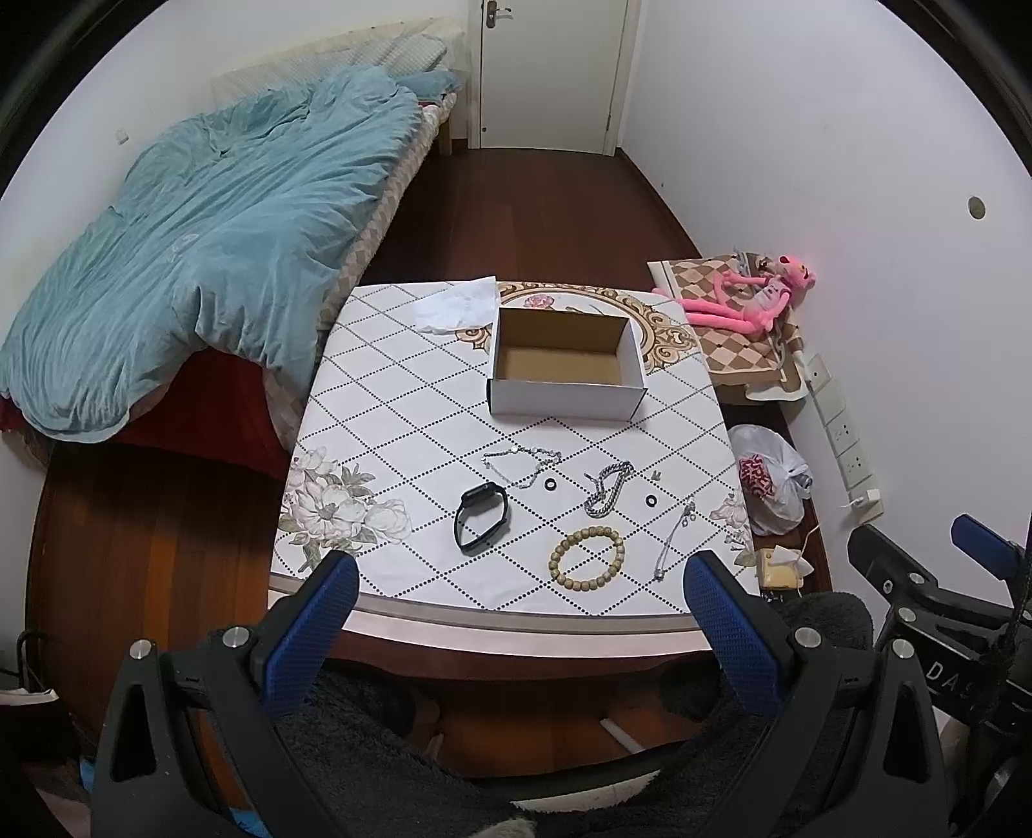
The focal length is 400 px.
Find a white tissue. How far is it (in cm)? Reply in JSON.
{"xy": [460, 307], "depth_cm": 57.1}
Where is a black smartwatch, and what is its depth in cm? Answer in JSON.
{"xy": [485, 493], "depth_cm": 41.7}
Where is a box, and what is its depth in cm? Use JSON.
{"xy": [575, 365], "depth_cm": 53.3}
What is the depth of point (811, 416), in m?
0.85
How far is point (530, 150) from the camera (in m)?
2.01
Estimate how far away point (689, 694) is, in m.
0.48
